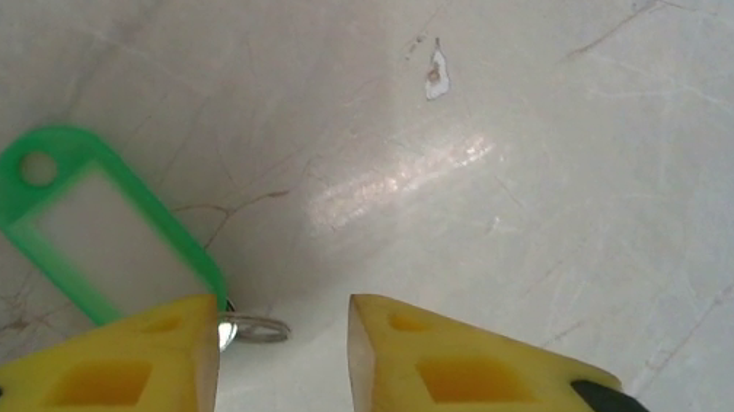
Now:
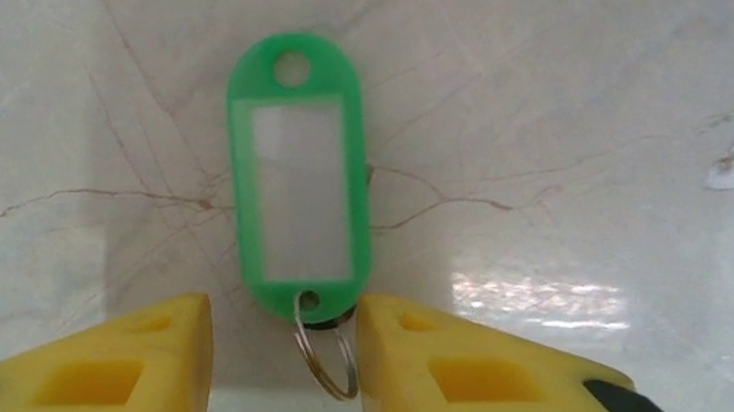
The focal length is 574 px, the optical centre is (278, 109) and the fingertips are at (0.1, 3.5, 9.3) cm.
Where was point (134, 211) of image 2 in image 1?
out of view
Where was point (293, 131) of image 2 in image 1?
[76, 212]
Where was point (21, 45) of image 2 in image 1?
out of view
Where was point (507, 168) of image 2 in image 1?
[269, 161]
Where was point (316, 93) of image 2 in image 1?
[73, 173]
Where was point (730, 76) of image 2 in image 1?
[407, 5]
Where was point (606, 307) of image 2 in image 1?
[399, 228]
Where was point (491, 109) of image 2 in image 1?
[233, 120]
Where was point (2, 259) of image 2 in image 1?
out of view
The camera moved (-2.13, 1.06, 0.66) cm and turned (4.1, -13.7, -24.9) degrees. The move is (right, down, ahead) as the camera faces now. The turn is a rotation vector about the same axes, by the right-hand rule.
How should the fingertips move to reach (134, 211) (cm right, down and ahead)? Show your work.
In image 1: out of view, so can't triangulate
Depth ≈ 9.8 cm
Right of the camera = (x - centre x) × depth / focal length = (134 - 278) × 9.8 / 574 = -2.5 cm
Down from the camera = (y - centre y) × depth / focal length = (211 - 109) × 9.8 / 574 = 1.7 cm
From the fingertips = (right, down, depth) - fingertips = (-2.5, 1.7, 9.8) - (0.1, 3.5, 9.3) = (-2.6, -1.8, 0.5) cm
Is that point where the fingertips would close? maybe
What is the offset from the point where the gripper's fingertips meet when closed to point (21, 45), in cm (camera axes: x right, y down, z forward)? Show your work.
In image 1: out of view, so can't triangulate
Depth ≈ 9.5 cm
Right of the camera = (x - centre x) × depth / focal length = (21 - 278) × 9.5 / 574 = -4.3 cm
Down from the camera = (y - centre y) × depth / focal length = (45 - 109) × 9.5 / 574 = -1.1 cm
From the fingertips = (right, down, depth) - fingertips = (-4.3, -1.1, 9.5) - (0.1, 3.5, 9.3) = (-4.4, -4.6, 0.2) cm
Is that point where the fingertips would close? no
